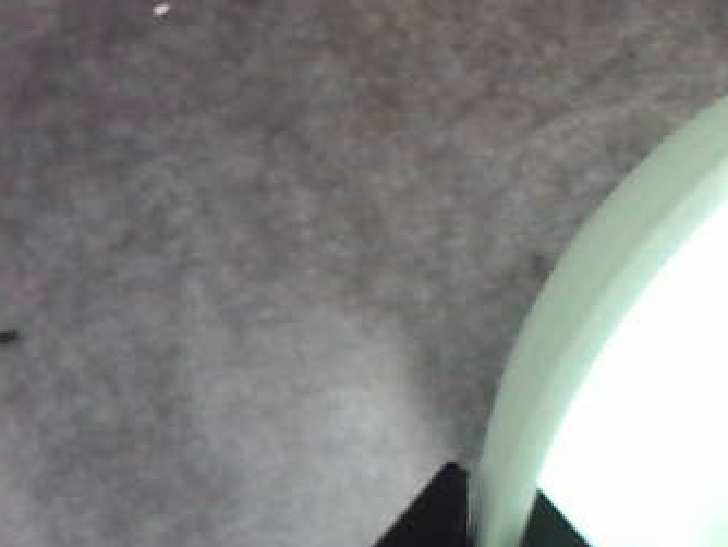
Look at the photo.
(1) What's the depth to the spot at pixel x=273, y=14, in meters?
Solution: 0.129
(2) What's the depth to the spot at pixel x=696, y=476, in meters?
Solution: 0.154
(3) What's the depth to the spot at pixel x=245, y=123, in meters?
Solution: 0.132
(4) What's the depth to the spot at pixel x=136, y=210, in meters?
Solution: 0.133
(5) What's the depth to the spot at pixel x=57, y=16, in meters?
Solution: 0.125
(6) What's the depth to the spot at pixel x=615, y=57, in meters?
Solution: 0.138
